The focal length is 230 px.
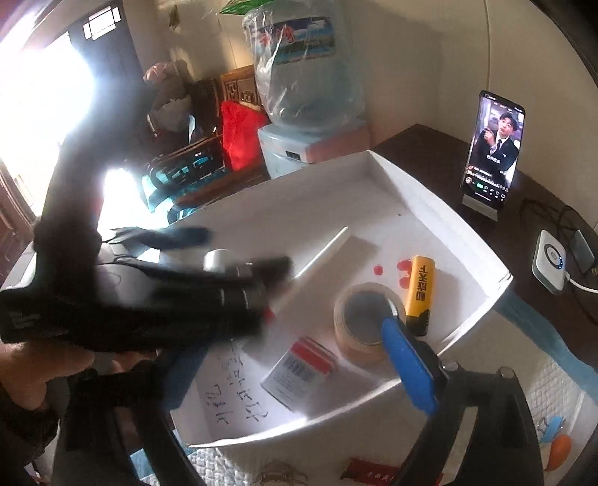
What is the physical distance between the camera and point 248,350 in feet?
0.613

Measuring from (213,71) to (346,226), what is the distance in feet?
5.013

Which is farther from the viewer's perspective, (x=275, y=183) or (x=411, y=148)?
(x=411, y=148)

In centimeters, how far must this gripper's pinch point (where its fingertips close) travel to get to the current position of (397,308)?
6.7

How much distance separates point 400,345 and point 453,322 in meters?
0.110

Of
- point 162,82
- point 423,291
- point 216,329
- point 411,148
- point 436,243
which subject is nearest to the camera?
point 216,329

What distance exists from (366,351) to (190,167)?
1415mm

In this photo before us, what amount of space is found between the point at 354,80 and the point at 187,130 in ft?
4.735

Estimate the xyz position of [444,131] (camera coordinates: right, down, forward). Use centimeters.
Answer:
(37.3, -30.4, 43.5)

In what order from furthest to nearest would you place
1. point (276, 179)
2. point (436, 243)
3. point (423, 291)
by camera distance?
1. point (276, 179)
2. point (436, 243)
3. point (423, 291)

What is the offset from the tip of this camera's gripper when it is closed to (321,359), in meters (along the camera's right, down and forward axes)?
(0.016, 0.036, 0.014)

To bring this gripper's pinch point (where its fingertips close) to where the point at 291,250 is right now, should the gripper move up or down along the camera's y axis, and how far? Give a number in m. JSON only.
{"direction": "up", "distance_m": 0.038}

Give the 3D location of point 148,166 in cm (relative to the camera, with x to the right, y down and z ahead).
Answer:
(-87.2, -50.3, 108.2)

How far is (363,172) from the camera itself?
0.310 metres

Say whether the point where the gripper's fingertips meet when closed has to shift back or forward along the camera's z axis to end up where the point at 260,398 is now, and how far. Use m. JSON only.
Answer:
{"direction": "forward", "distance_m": 0.029}

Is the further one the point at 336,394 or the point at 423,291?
the point at 423,291

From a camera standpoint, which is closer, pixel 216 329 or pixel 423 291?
pixel 216 329

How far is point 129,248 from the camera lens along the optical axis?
0.122 metres

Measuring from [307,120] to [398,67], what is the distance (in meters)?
0.295

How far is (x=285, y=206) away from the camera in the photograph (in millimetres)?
300

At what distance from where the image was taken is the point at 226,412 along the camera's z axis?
152 millimetres

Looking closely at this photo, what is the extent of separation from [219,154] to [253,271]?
4.485 feet

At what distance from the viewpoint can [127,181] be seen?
1.597 m

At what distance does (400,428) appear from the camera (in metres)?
0.123

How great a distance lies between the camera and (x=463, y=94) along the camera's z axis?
32.7 cm

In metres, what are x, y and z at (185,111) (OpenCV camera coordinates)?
(-0.876, -1.109, 1.410)

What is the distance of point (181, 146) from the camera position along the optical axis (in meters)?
1.437
